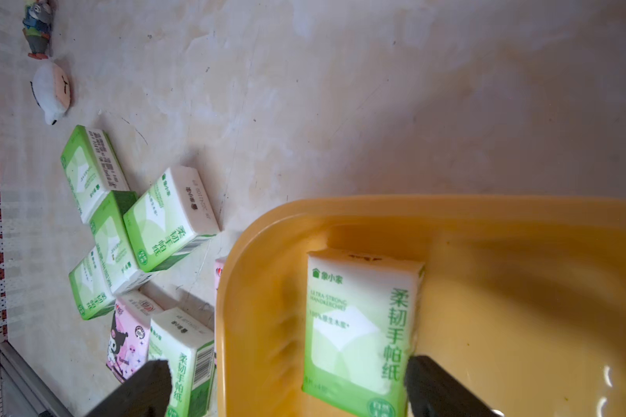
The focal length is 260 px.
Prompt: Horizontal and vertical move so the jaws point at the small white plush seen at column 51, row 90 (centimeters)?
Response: 25.2cm left and 8.9cm up

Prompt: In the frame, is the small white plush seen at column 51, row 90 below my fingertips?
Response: no

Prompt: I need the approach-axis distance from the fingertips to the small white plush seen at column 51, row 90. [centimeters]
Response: 25.0cm

